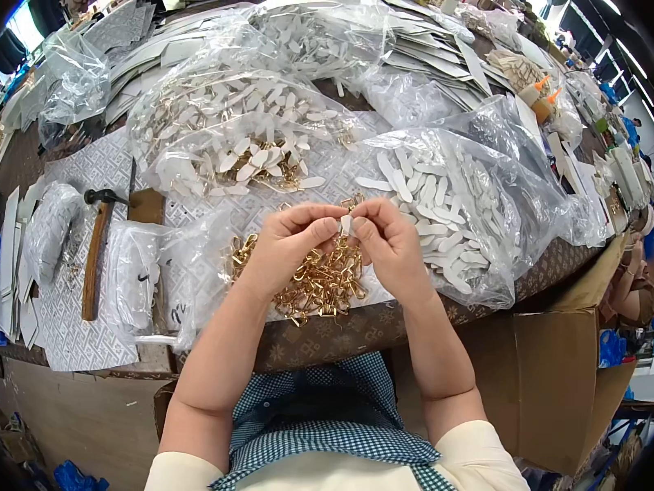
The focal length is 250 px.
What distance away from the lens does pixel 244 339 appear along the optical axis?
26.5 cm

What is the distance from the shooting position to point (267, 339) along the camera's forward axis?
12.74 inches

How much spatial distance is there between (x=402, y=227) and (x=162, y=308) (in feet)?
1.15

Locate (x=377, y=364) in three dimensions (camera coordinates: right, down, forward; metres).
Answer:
(0.106, 0.248, 0.474)

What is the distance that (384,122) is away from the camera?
448 millimetres

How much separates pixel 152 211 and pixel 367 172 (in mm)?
371

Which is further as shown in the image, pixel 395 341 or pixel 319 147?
pixel 319 147

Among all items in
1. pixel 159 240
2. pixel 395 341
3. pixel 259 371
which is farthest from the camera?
pixel 395 341

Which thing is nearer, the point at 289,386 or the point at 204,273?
the point at 204,273

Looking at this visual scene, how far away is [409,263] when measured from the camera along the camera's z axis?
0.845ft

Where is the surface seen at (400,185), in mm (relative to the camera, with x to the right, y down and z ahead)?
(122, -99, 396)

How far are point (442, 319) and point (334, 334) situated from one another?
149 millimetres

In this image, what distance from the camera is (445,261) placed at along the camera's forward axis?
1.218 feet

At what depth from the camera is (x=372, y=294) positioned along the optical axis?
0.35 metres

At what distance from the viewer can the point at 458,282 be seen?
1.201ft

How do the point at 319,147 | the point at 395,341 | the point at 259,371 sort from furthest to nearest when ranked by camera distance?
the point at 319,147 → the point at 395,341 → the point at 259,371

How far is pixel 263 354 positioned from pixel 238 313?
9.7 centimetres

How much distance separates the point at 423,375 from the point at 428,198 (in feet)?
0.91

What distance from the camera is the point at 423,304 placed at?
26.5 cm

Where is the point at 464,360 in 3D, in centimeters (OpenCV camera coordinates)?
(18.3, 15.1, 27.0)

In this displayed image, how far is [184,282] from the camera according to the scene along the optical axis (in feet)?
1.07

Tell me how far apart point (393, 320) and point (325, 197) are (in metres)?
0.22
